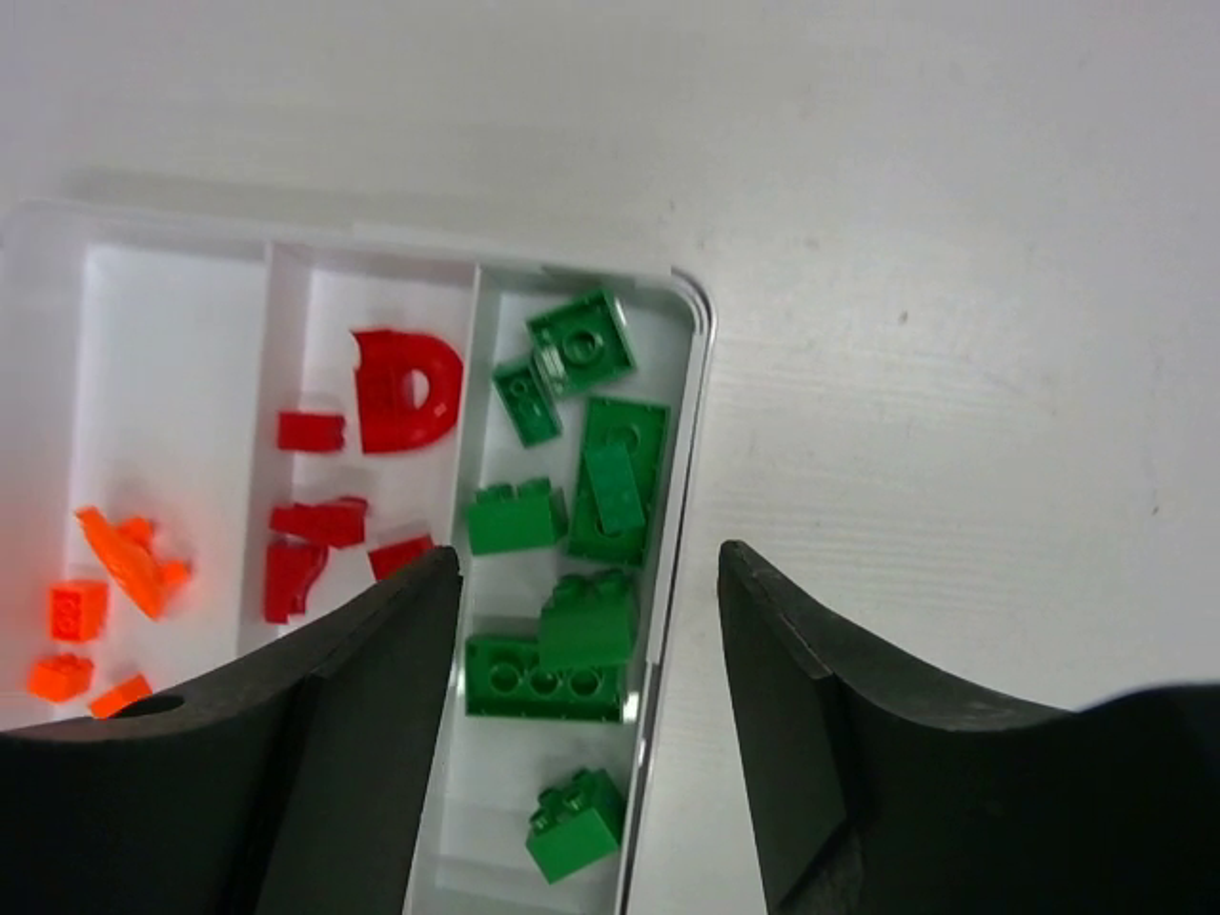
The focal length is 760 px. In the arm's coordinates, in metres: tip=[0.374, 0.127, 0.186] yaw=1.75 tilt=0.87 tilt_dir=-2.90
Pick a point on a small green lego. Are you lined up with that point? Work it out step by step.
Small green lego: pixel (523, 391)
Spot straight below the gripper: (627, 512)
Error right in the picture ≈ -0.039 m
Error up in the picture ≈ 0.045 m
Picture right, in the arm's axes = (cos(yaw), sin(yaw)) = (cos(1.75), sin(1.75)) = (-0.178, 0.984)
Picture up, in the arm's axes = (-sin(yaw), cos(yaw)) = (-0.984, -0.178)
Move = error right * picture right + error up * picture up = -0.039 * (-0.178, 0.984) + 0.045 * (-0.984, -0.178) = (-0.037, -0.046) m
Goal = tip + move = (0.374, 0.127) + (-0.037, -0.046) = (0.337, 0.081) m
Length of the move = sqrt((-0.037)^2 + (-0.046)^2) = 0.059 m
Lined up (within 0.02 m)? 0.059 >= 0.02, so no
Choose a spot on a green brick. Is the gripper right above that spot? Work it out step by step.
Green brick: pixel (509, 685)
Spot straight below the gripper: (627, 512)
Error right in the picture ≈ -0.048 m
Error up in the picture ≈ -0.071 m
Picture right, in the arm's axes = (cos(yaw), sin(yaw)) = (cos(1.75), sin(1.75)) = (-0.178, 0.984)
Picture up, in the arm's axes = (-sin(yaw), cos(yaw)) = (-0.984, -0.178)
Move = error right * picture right + error up * picture up = -0.048 * (-0.178, 0.984) + (-0.071) * (-0.984, -0.178) = (0.078, -0.035) m
Goal = tip + move = (0.374, 0.127) + (0.078, -0.035) = (0.452, 0.092) m
Length of the move = sqrt(0.078^2 + (-0.035)^2) = 0.085 m
Lined up (within 0.02 m)? 0.085 >= 0.02, so no
